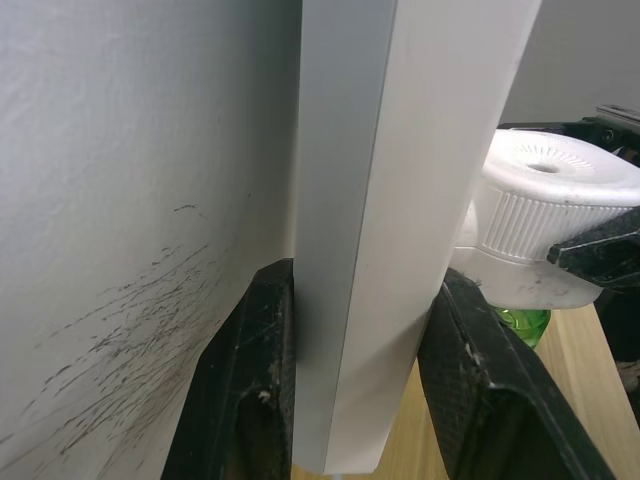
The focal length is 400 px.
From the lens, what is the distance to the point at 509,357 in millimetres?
61

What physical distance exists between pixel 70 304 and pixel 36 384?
0.57 inches

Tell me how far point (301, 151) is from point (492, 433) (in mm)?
54

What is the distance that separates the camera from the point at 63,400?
7.2 centimetres

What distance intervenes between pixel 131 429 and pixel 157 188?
60 mm

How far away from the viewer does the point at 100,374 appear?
0.079m

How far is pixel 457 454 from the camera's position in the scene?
0.066 m

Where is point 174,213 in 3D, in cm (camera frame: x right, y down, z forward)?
(-3.2, -0.5, 8.6)

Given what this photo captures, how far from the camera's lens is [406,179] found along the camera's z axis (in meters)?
0.061

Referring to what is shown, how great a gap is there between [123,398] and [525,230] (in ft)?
0.339

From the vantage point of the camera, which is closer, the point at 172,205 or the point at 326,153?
the point at 326,153

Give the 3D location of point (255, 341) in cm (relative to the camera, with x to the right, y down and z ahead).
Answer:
(-1.1, 1.7, 6.5)

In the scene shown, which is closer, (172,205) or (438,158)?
(438,158)

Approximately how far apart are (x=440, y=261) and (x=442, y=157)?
0.75 inches

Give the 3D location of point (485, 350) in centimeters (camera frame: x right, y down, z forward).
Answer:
(2.6, 1.8, 6.2)

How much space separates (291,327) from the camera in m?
0.076

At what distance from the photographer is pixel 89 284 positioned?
2.80 inches

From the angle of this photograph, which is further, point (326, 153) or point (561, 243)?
point (561, 243)

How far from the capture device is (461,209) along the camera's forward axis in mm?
65

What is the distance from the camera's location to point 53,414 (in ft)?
0.233

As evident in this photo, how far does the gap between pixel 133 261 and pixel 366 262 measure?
0.047 m
